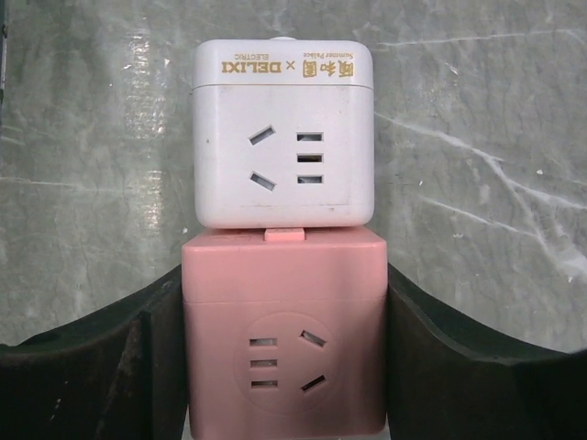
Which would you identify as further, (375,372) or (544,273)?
(544,273)

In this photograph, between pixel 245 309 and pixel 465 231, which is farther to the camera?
pixel 465 231

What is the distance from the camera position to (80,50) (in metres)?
0.178

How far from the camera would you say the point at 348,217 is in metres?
0.120

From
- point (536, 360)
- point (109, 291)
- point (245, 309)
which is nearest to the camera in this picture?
point (536, 360)

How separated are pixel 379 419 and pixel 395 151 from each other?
11.3cm

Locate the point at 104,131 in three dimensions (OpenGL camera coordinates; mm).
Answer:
(-83, 39, -177)

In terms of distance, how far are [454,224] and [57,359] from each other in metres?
0.163

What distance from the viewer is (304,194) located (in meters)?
0.119

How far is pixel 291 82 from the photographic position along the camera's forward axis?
0.119 m

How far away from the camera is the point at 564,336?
0.180m

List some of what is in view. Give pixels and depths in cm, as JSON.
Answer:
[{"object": "white cube adapter", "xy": [281, 137], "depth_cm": 11.9}, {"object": "pink cube adapter", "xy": [285, 340], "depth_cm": 11.1}]

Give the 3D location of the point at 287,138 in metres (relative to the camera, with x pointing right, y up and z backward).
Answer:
(-0.002, 0.024, -0.119)

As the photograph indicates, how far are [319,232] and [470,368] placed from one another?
2.88 inches

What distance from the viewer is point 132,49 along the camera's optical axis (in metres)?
0.178

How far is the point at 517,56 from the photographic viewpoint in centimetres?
18.4

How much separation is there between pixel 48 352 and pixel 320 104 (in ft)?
0.300

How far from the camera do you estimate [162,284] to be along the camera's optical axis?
0.117 m
